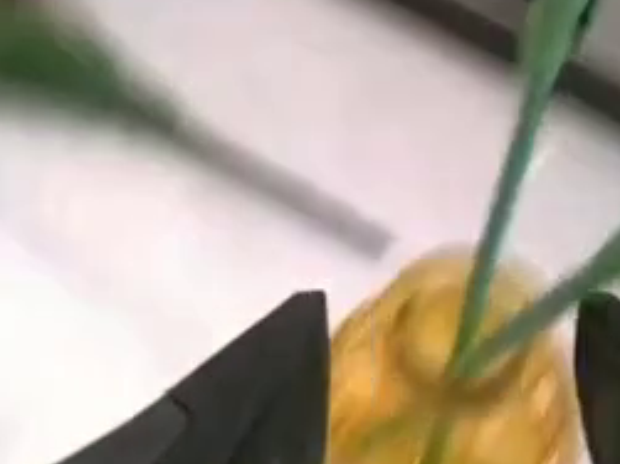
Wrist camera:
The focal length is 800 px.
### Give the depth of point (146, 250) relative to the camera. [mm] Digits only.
319

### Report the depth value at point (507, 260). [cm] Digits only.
31.1

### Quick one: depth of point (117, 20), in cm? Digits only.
40.1

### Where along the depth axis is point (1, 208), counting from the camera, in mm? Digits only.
334

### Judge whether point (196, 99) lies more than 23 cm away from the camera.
yes

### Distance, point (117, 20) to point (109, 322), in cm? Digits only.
17.2

